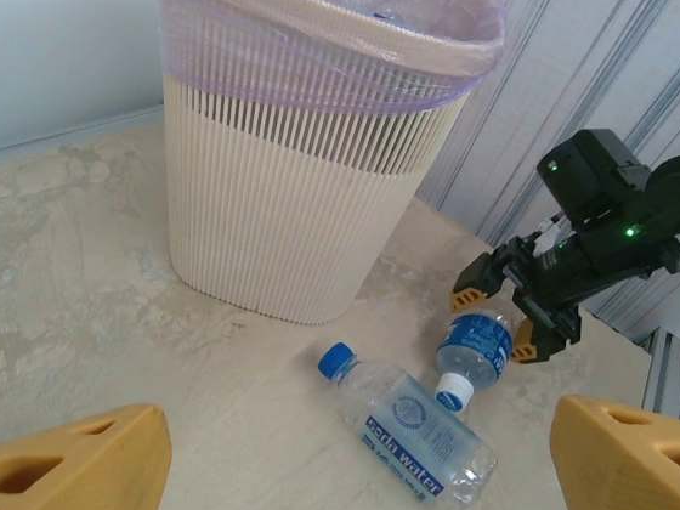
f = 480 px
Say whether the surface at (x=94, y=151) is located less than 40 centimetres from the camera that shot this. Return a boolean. False
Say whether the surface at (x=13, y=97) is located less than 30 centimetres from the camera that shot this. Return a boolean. False
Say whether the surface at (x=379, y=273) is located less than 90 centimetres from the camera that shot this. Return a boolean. True
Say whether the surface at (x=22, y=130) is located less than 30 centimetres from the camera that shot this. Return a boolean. False
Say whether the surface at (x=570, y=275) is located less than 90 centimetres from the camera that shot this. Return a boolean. True
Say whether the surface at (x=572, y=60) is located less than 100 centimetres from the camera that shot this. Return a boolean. True
